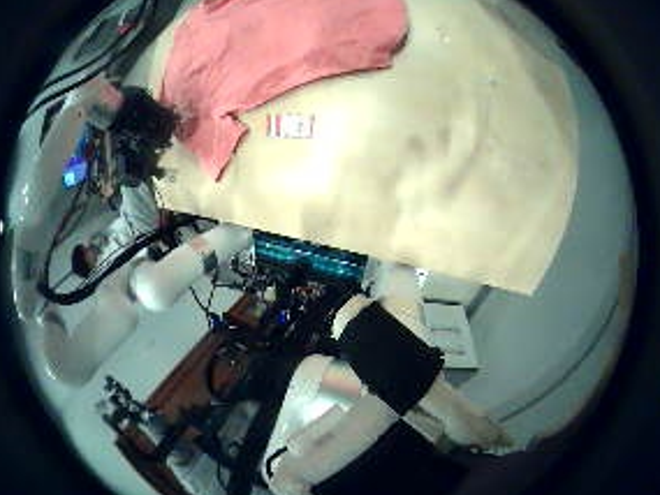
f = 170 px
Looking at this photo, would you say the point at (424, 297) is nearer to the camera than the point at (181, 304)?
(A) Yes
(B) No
(A) Yes

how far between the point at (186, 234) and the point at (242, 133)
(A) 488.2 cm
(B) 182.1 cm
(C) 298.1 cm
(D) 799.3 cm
(B) 182.1 cm

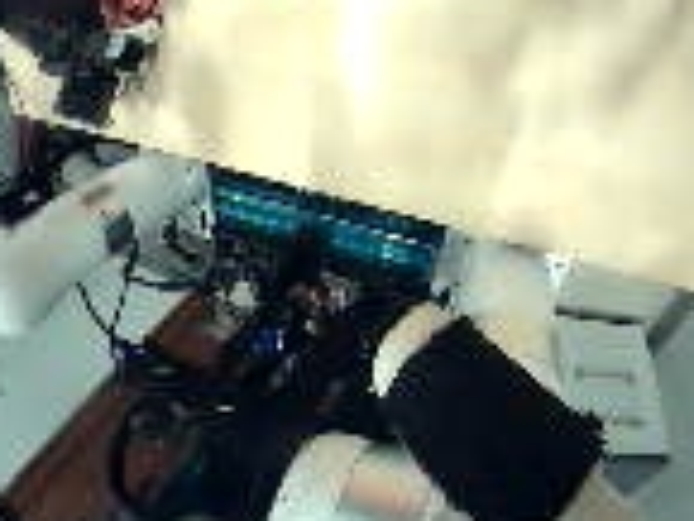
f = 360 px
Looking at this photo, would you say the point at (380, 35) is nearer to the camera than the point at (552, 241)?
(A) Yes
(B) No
(A) Yes

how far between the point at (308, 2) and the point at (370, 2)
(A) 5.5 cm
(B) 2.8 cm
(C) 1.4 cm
(A) 5.5 cm

